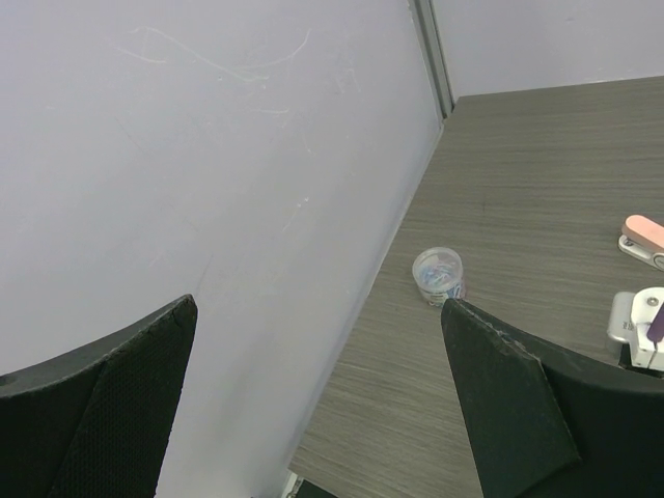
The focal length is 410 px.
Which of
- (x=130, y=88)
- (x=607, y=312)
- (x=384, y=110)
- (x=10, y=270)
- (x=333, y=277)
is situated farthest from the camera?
(x=384, y=110)

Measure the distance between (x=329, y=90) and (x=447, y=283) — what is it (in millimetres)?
272

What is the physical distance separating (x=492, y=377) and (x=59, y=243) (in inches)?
11.18

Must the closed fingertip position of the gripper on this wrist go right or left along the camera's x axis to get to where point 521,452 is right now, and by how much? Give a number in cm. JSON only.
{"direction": "right", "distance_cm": 4.6}

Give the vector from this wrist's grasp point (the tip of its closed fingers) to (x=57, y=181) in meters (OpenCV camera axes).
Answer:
(-0.179, -0.065, 0.118)

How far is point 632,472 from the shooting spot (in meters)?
0.063

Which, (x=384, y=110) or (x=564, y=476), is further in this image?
(x=384, y=110)

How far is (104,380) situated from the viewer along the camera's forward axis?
84 millimetres

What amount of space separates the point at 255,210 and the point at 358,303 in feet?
0.782

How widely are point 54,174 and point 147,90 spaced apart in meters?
0.096

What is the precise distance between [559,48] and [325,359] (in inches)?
23.75

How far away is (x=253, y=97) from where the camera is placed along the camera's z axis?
1.310 ft

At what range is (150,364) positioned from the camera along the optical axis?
107 mm

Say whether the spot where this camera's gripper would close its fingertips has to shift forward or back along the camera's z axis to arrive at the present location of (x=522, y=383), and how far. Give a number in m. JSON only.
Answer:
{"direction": "back", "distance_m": 0.059}

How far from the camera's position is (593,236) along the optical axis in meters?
0.485

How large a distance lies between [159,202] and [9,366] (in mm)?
149

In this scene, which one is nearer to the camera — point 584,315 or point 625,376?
point 625,376

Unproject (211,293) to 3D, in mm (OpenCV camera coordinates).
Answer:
(-114, 39, 382)

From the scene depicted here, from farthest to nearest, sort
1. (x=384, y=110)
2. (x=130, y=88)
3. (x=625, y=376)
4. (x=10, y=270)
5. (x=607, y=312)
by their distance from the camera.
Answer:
(x=384, y=110) → (x=607, y=312) → (x=130, y=88) → (x=10, y=270) → (x=625, y=376)

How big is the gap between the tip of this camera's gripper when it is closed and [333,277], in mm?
391

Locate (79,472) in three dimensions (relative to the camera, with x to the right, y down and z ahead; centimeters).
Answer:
(-4.8, 4.2, 7.6)

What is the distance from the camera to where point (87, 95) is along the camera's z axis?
0.908 feet

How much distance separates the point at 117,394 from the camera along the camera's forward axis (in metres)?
0.090

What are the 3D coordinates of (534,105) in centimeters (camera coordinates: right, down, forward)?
(33.6, -24.3, 67.2)

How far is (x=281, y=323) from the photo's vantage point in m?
0.467

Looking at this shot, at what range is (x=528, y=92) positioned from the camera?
699 millimetres

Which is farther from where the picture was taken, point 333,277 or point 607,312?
point 333,277
